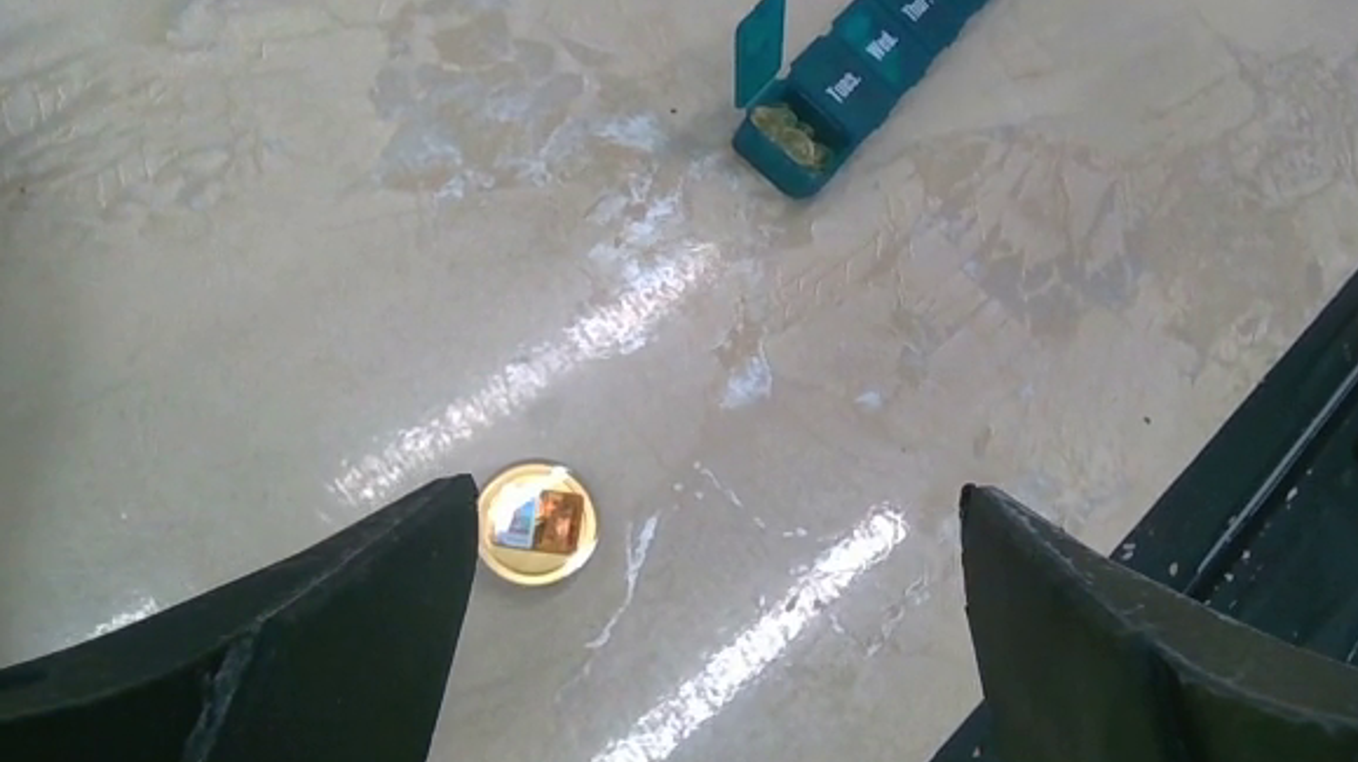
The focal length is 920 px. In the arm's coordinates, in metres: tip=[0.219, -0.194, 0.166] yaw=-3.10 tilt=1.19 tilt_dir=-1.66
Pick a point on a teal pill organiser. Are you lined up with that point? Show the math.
Teal pill organiser: pixel (805, 125)
Going straight down, the gripper lands at: (578, 579)
Error right in the image ~ 0.072 m
Error up in the image ~ 0.169 m
Image right, in the arm's axes = (cos(yaw), sin(yaw)) = (cos(-3.10), sin(-3.10)) = (-0.999, -0.042)
Image up, in the arm's axes = (-sin(yaw), cos(yaw)) = (0.042, -0.999)
Move = error right * image right + error up * image up = 0.072 * (-0.999, -0.042) + 0.169 * (0.042, -0.999) = (-0.065, -0.172) m
Target = tip + move = (0.219, -0.194) + (-0.065, -0.172) = (0.154, -0.366) m
Distance to move = sqrt((-0.065)**2 + (-0.172)**2) = 0.184 m
Lined up (within 0.02 m)? 0.184 >= 0.02, so no
